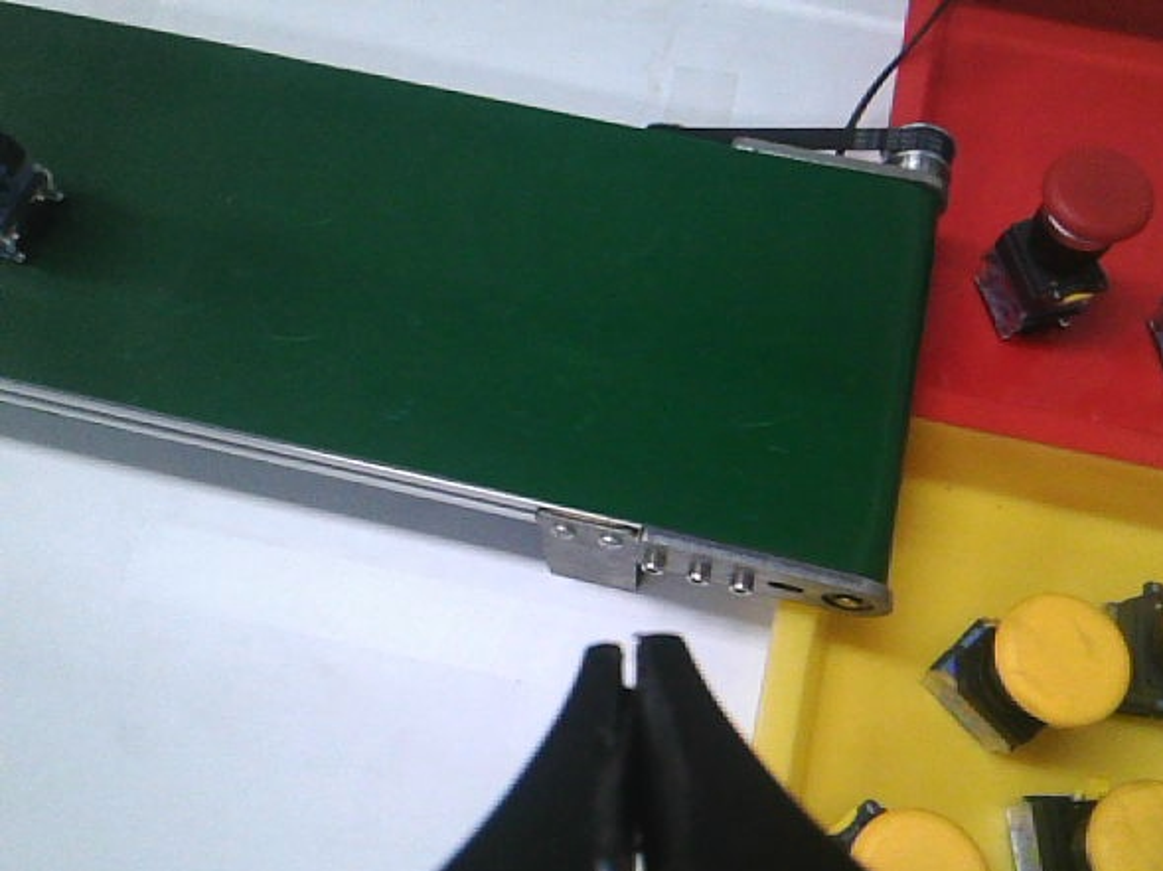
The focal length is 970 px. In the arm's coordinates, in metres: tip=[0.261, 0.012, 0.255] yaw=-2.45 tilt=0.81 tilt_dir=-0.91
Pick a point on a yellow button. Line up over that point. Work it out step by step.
Yellow button: pixel (1160, 858)
Spot straight below the gripper: (628, 850)
Error right in the image ≈ 0.141 m
Error up in the image ≈ -0.008 m
Image right, in the arm's axes = (cos(yaw), sin(yaw)) = (cos(-2.45), sin(-2.45)) = (-0.770, -0.638)
Image up, in the arm's axes = (-sin(yaw), cos(yaw)) = (0.638, -0.770)
Move = error right × image right + error up × image up = 0.141 × (-0.770, -0.638) + (-0.008) × (0.638, -0.770) = (-0.114, -0.084) m
Goal = tip + move = (0.261, 0.012) + (-0.114, -0.084) = (0.147, -0.072) m
Distance to move = √((-0.114)² + (-0.084)²) = 0.142 m
Lined up before moving (within 0.02 m)? 0.142 ≥ 0.02, so no
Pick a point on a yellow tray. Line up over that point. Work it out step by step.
Yellow tray: pixel (1007, 522)
Spot straight below the gripper: (628, 850)
Error right in the image ≈ 0.146 m
Error up in the image ≈ 0.114 m
Image right, in the arm's axes = (cos(yaw), sin(yaw)) = (cos(-2.45), sin(-2.45)) = (-0.770, -0.638)
Image up, in the arm's axes = (-sin(yaw), cos(yaw)) = (0.638, -0.770)
Move = error right × image right + error up × image up = 0.146 × (-0.770, -0.638) + 0.114 × (0.638, -0.770) = (-0.040, -0.181) m
Goal = tip + move = (0.261, 0.012) + (-0.040, -0.181) = (0.221, -0.169) m
Distance to move = √((-0.040)² + (-0.181)²) = 0.185 m
Lined up before moving (within 0.02 m)? 0.185 ≥ 0.02, so no
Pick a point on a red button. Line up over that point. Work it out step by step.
Red button: pixel (1098, 196)
Spot straight below the gripper: (628, 850)
Error right in the image ≈ 0.164 m
Error up in the image ≈ 0.202 m
Image right, in the arm's axes = (cos(yaw), sin(yaw)) = (cos(-2.45), sin(-2.45)) = (-0.770, -0.638)
Image up, in the arm's axes = (-sin(yaw), cos(yaw)) = (0.638, -0.770)
Move = error right × image right + error up × image up = 0.164 × (-0.770, -0.638) + 0.202 × (0.638, -0.770) = (0.003, -0.260) m
Goal = tip + move = (0.261, 0.012) + (0.003, -0.260) = (0.264, -0.248) m
Distance to move = √(0.003² + (-0.260)²) = 0.260 m
Lined up before moving (within 0.02 m)? 0.260 ≥ 0.02, so no
